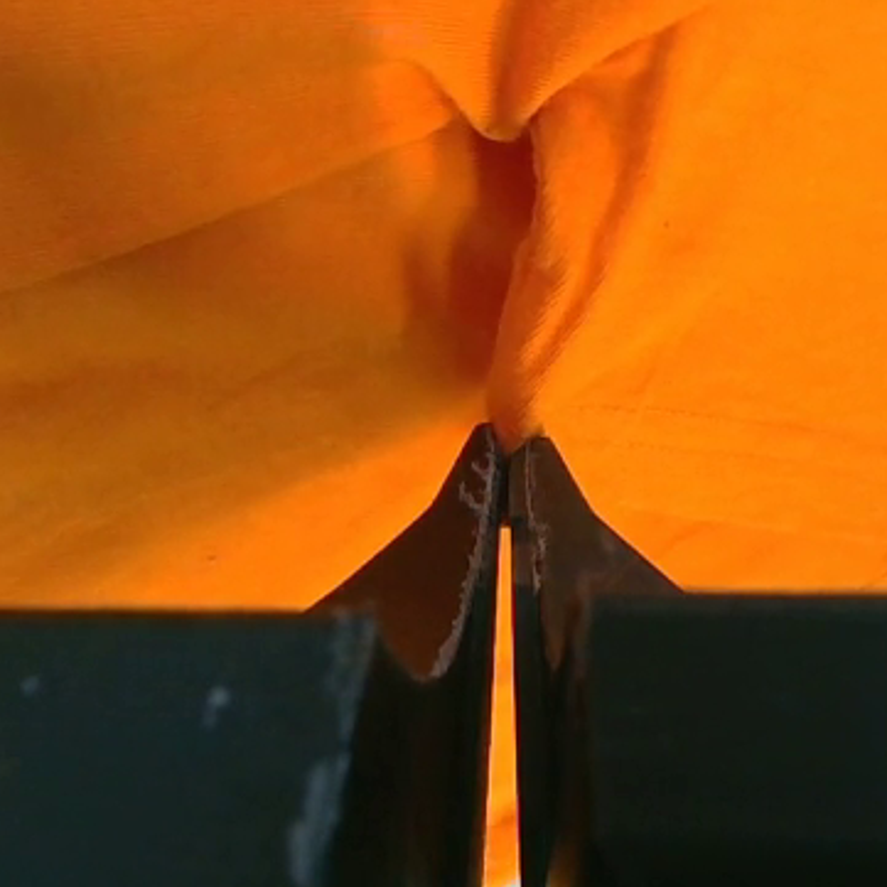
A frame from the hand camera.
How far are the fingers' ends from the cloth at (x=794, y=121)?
approx. 0.072 m
